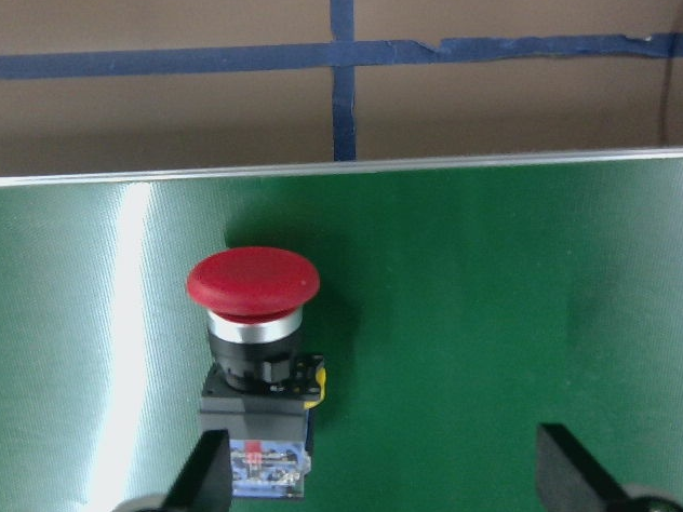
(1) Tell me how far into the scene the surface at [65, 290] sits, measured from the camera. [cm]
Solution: ~17.3 centimeters
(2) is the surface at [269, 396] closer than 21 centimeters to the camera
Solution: Yes
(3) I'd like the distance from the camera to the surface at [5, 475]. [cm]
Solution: ~19.3 centimeters
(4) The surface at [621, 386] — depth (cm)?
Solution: ~18.1 centimeters
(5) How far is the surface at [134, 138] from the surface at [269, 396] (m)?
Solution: ~0.139 meters
